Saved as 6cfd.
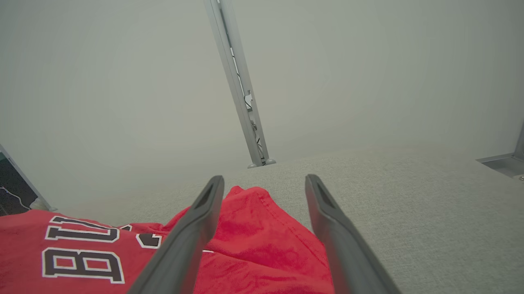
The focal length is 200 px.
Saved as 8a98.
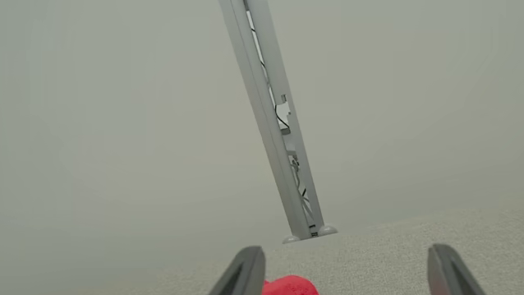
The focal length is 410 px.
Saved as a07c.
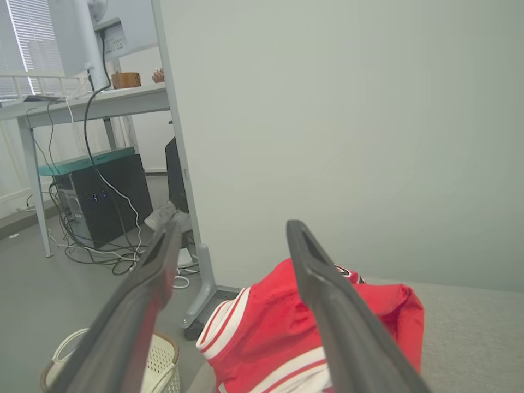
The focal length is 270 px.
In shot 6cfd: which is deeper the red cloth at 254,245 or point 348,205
point 348,205
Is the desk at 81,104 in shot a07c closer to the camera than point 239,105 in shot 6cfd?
No
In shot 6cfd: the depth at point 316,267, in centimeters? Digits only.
19.2
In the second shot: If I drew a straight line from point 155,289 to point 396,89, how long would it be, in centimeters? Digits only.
48.6
